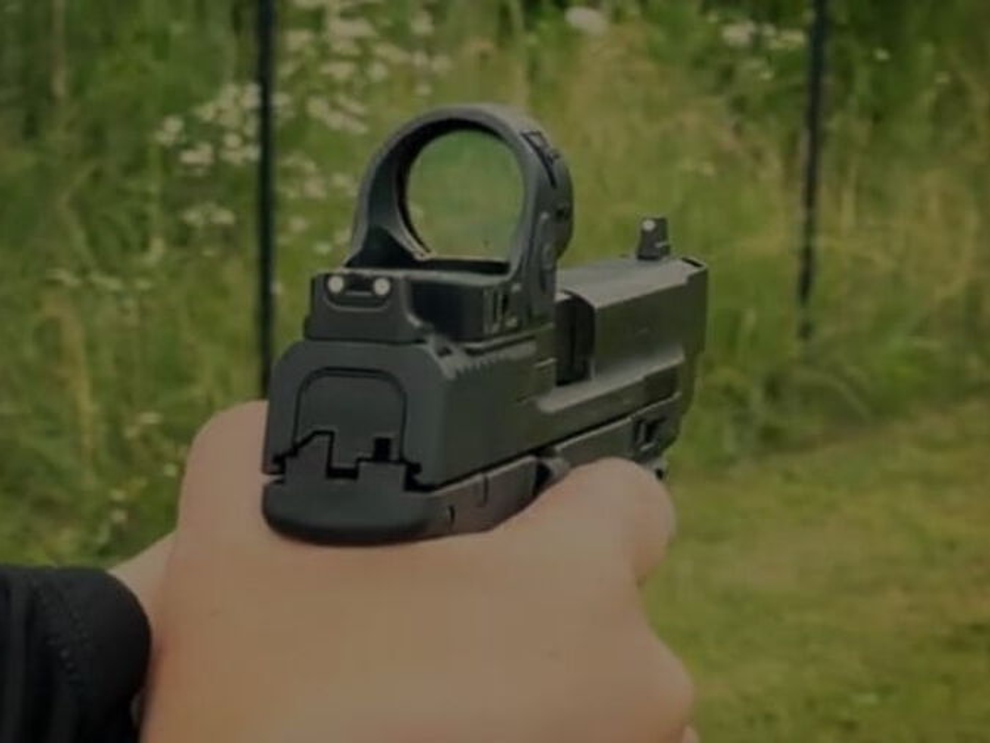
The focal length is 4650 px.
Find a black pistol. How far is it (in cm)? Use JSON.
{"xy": [473, 356], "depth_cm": 91.4}
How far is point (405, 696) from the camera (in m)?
0.855
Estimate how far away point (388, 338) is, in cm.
90.1
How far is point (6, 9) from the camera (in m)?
1.361
